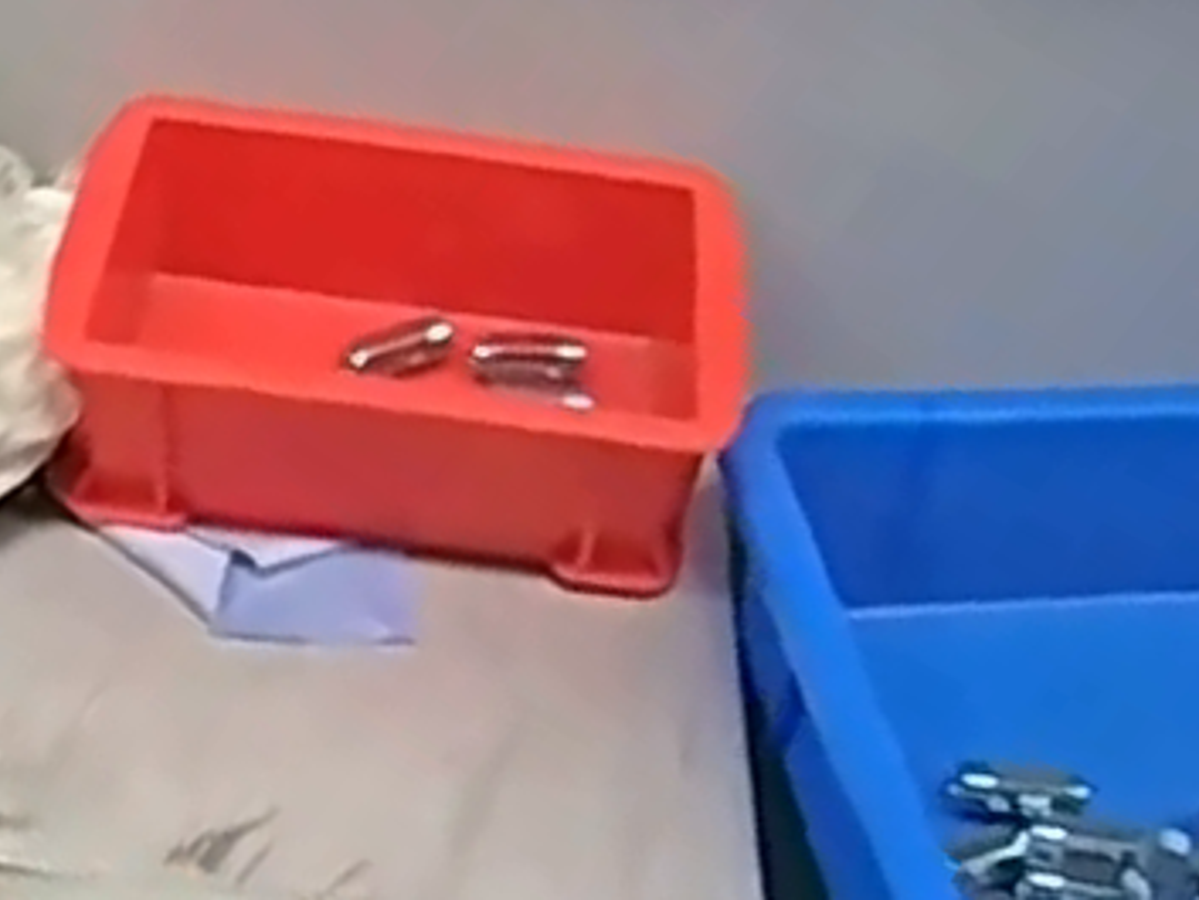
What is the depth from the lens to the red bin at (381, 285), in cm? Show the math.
Opposite edges: (47, 298), (745, 396)
True size across the line of sight ≈ 16.5 cm
Size in pixels = √((745 − 47)² + (396 − 298)²) = 705 px
Focal length ≈ 2110 px
Distance from the camera = focal length × true size / size in pixels = 2110 × 16.5 / 705 = 49.4 cm
